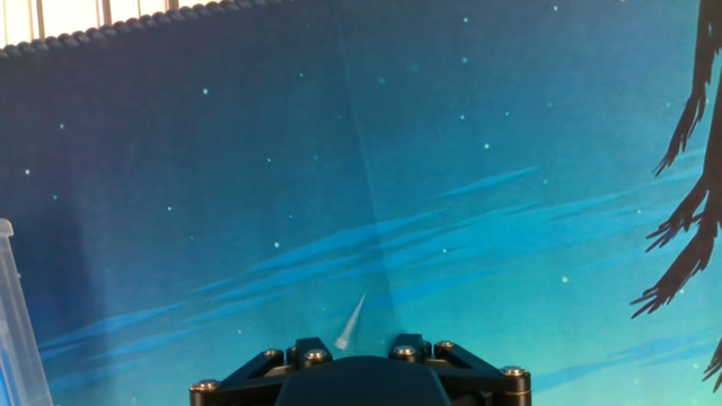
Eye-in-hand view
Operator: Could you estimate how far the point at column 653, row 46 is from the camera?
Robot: about 28.6 centimeters
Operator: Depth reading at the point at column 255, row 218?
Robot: about 28.8 centimeters
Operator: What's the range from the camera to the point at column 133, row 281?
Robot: about 28.8 centimeters
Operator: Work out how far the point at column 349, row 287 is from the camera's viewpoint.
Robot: about 28.5 centimeters
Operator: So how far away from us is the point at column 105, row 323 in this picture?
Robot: about 28.8 centimeters
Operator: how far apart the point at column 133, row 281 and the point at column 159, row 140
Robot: about 8.1 centimeters
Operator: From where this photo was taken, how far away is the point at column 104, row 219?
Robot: about 29.0 centimeters
